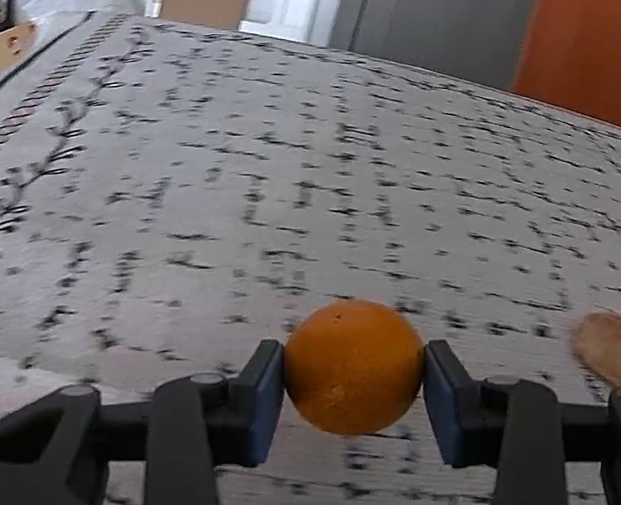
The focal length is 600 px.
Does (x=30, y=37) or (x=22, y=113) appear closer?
(x=22, y=113)

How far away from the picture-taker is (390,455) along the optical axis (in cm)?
19.2

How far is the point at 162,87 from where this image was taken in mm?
360

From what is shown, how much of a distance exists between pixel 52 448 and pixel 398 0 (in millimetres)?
1695

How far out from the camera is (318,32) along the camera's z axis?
1.642 m

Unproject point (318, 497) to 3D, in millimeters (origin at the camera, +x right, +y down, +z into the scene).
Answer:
(1, 77, 174)

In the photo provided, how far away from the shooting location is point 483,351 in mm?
239

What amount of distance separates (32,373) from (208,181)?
0.455 ft

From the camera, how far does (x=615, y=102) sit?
0.733 metres

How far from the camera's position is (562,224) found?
32.9cm

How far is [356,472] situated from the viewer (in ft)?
0.606

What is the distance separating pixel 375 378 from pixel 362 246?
14.0cm

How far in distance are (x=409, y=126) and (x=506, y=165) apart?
70mm

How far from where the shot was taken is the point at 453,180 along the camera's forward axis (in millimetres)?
340

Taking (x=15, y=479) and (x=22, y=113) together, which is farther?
(x=22, y=113)

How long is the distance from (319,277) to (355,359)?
111 mm

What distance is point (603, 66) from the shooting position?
69.9 centimetres

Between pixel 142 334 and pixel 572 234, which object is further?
pixel 572 234

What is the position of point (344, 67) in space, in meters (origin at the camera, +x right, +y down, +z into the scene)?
(0.026, -0.145, 0.448)

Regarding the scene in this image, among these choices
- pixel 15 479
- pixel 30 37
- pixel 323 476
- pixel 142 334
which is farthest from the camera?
pixel 30 37

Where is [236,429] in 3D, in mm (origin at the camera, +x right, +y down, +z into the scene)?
(-13, 31, 99)

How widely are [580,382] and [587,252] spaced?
0.101 metres

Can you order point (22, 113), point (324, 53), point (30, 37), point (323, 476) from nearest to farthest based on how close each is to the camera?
1. point (323, 476)
2. point (22, 113)
3. point (324, 53)
4. point (30, 37)
